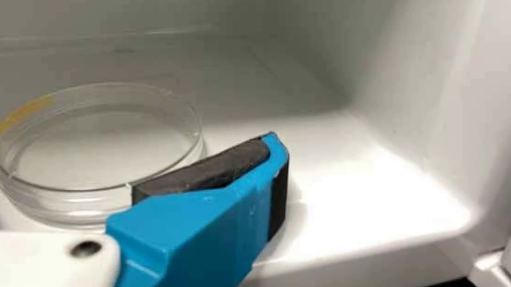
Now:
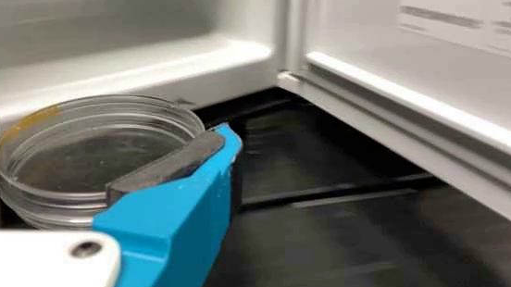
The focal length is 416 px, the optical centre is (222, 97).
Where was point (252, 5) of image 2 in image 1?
[451, 107]
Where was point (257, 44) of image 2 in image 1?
[445, 190]
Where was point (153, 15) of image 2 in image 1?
[258, 53]
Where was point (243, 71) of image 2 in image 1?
[403, 254]
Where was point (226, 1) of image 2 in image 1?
[388, 73]
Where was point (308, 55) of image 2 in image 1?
out of view
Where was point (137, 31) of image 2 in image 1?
[221, 91]
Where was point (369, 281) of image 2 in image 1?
out of view
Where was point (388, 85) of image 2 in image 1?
out of view
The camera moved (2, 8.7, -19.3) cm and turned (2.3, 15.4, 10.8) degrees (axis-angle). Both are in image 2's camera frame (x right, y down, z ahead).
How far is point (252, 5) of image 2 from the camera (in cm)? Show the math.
Same point in image 1: (451, 107)
Lens distortion: small
With the camera's turn undone = (451, 107) rotated by (-2.3, -15.4, -10.8) degrees = (321, 93)
Disparity in y = 93 - 5 = 88 px
Pixels from centre = 93 - 97 = -4 px
Depth = (focal length · move down - pixels from centre · move ahead) / disparity = (416 · 8.7 - (-4) · (-19.3)) / 88 = (3619.2 - 77.2) / 88 = 3542 / 88 = 40.2 cm
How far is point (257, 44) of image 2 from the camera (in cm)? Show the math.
Same point in image 1: (445, 190)
Lens distortion: small
With the camera's turn undone = (445, 190) rotated by (-2.3, -15.4, -10.8) degrees = (331, 168)
Disparity in y = 168 - 44 = 124 px
Pixels from centre = 168 - 97 = 71 px
Depth = (focal length · move down - pixels from centre · move ahead) / disparity = (416 · 8.7 - 71 · (-19.3)) / 124 = (3619.2 - (-1370.3)) / 124 = 4989.5 / 124 = 40.2 cm
